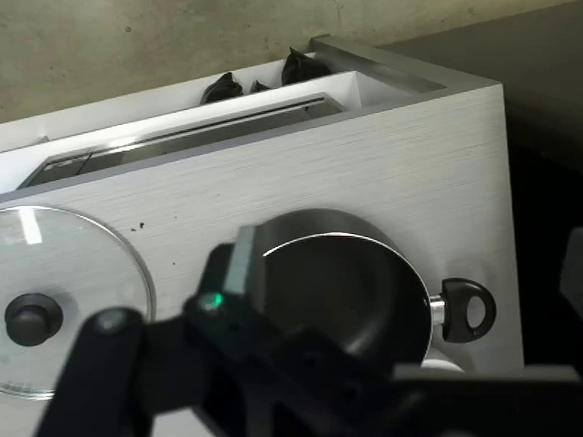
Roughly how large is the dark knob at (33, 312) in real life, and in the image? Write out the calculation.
Actual size ≈ 5.5 cm
Opposite edges: (33, 293), (33, 345)
Size in the image = 345 - 293 = 52 px
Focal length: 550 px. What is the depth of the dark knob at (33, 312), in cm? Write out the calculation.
Depth = focal length · actual size / size in the image = 550 · 5.5 / 52 = 58.2 cm
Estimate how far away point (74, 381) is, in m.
0.093
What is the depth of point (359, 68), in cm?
103.1
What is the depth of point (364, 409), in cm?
8.1
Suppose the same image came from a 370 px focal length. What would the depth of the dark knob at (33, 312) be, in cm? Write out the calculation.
Depth = focal length · actual size / size in the image = 370 · 5.5 / 52 = 39.1 cm
